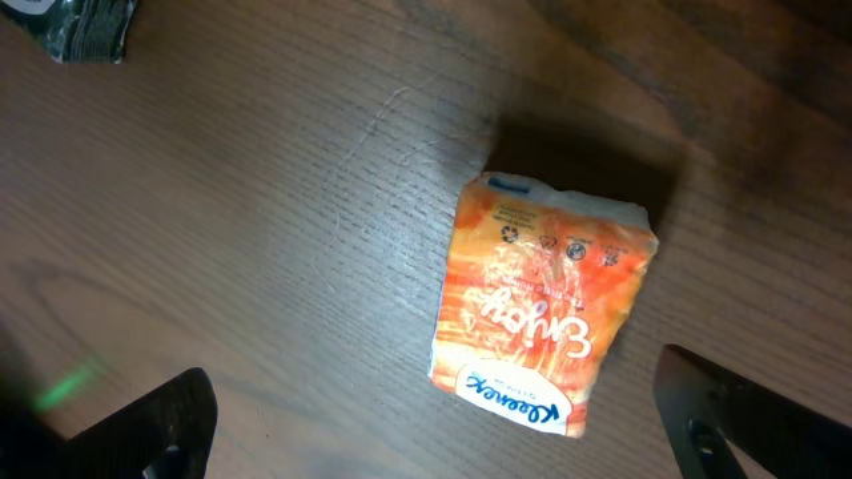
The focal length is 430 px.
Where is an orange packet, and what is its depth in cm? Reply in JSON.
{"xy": [554, 248], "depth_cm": 11.1}
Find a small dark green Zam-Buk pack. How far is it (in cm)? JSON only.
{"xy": [77, 27], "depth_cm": 14.5}
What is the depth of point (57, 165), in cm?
20.8
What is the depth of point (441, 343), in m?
0.139
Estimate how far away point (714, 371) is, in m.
0.080
